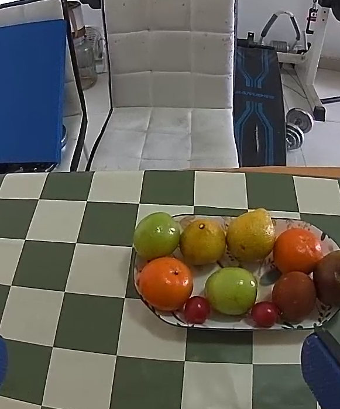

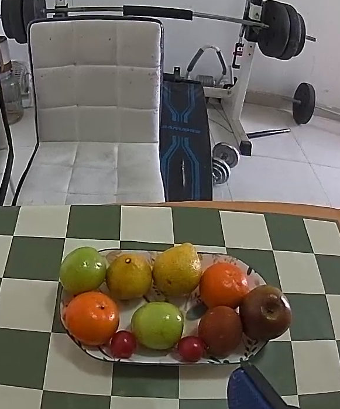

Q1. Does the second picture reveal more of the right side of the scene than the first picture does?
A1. yes

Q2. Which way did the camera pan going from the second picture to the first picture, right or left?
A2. left

